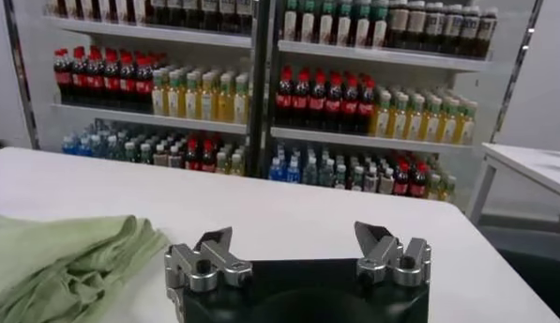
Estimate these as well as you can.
If I'm looking through this camera, how far away is the spot at (43, 175)?
Answer:
61 cm
What margin of depth does the spot at (106, 44) have over the shirt at (59, 265)?
Answer:
126 cm
Need to know the nearer one: the spot at (80, 53) or the spot at (456, 14).
Answer:
the spot at (456, 14)
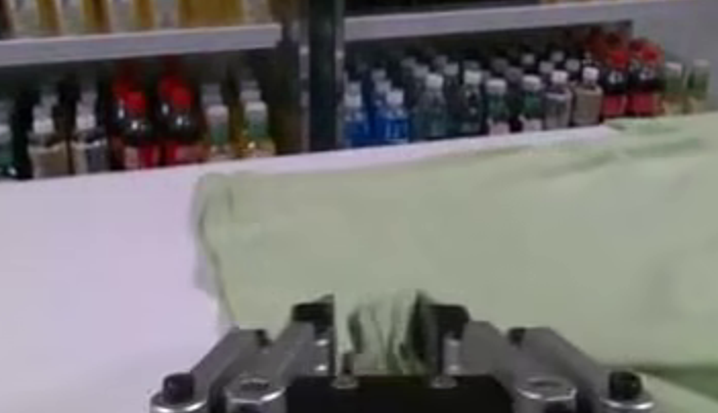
If I'm looking through this camera, how far away is the shirt at (665, 256)?
Answer:
38 cm
What margin of depth does the spot at (254, 54) have over the spot at (162, 244)?
Answer:
96 cm
Need to know the nearer one: the spot at (645, 268) or the spot at (183, 156).
Answer:
the spot at (645, 268)
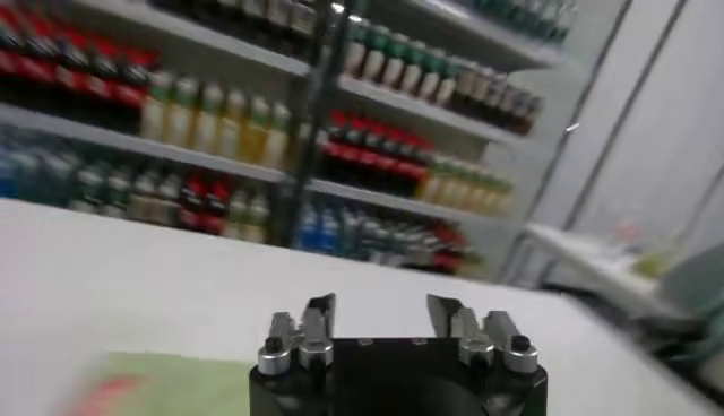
If I'm looking through this camera, how far away is the spot at (660, 185)?
Answer:
267 cm
What margin of depth does the spot at (680, 122) have over the spot at (491, 28)?
Answer:
116 cm
Need to know the nearer one: the shirt at (170, 384) or the spot at (382, 197).
Answer:
the shirt at (170, 384)
